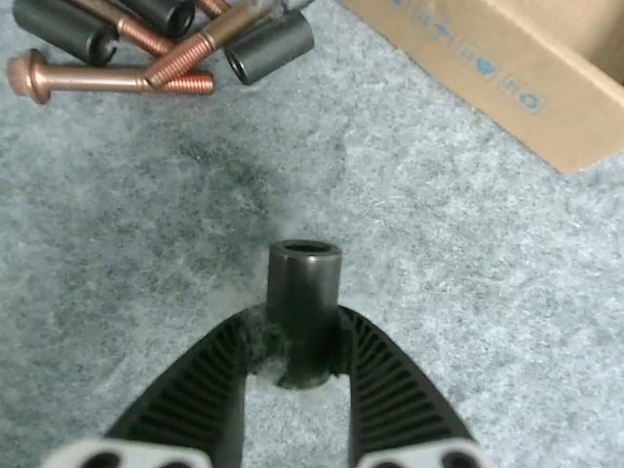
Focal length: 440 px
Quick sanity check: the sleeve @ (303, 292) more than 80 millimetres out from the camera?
Yes

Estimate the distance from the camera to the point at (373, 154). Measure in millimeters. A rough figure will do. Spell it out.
One hundred ninety-six millimetres

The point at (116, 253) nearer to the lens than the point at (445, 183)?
Yes

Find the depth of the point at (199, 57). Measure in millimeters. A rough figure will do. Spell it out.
One hundred seventy-eight millimetres

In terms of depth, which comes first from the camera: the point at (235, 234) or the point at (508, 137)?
The point at (235, 234)

